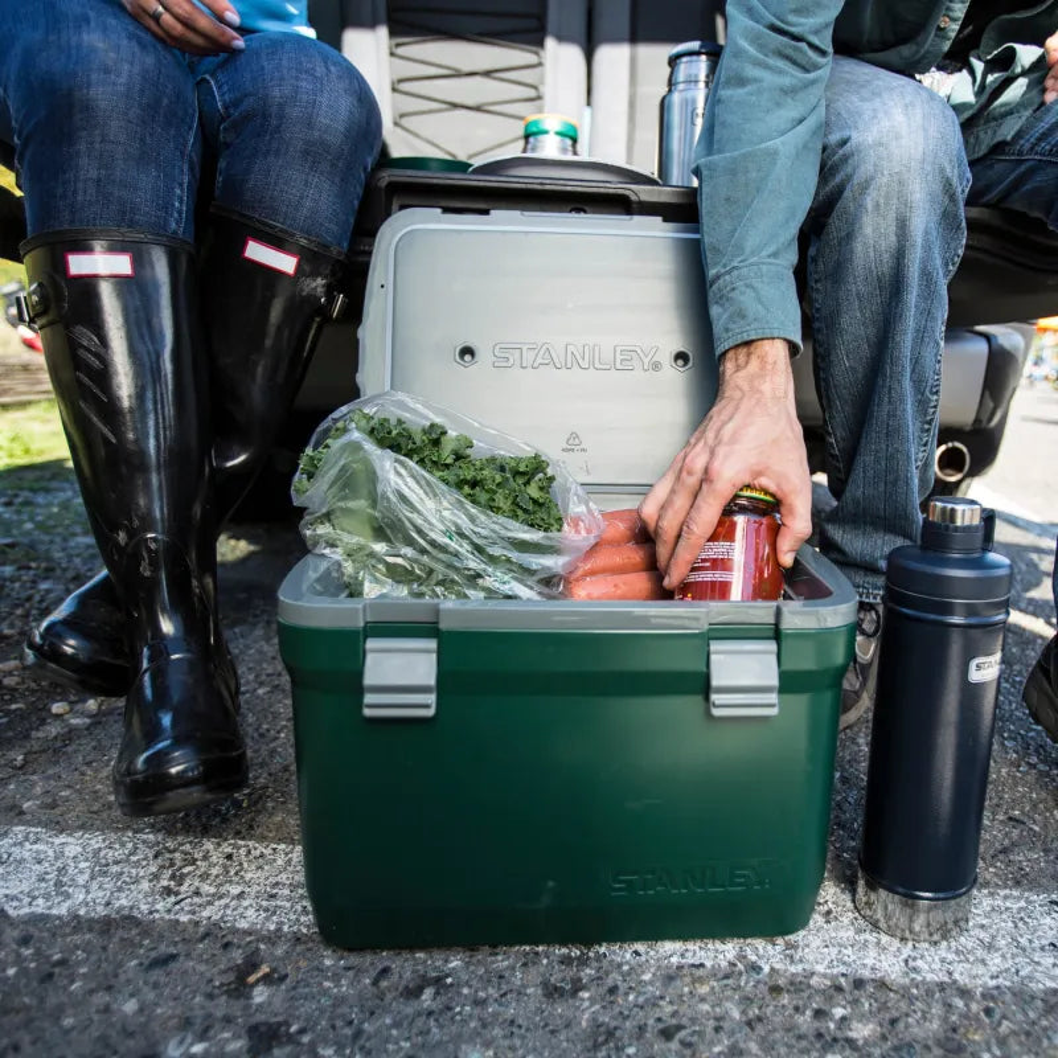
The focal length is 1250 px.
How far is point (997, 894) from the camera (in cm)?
93.7
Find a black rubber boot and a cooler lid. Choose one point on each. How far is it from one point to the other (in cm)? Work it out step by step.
Black rubber boot: pixel (143, 497), depth: about 97.5 cm
Cooler lid: pixel (548, 331), depth: about 116.5 cm
Gap across the image: about 35.7 cm
Depth gap = 116.5 - 97.5 = 19.0 cm
Straight-line distance = sqrt(gap across the image^2 + depth gap^2) = sqrt(35.7^2 + 19.0^2) = 40.4 cm
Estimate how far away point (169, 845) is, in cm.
97.7
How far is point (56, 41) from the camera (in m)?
0.97
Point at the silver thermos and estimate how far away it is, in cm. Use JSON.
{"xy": [684, 109], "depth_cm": 146.6}
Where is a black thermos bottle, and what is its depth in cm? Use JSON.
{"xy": [931, 724], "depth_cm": 84.8}
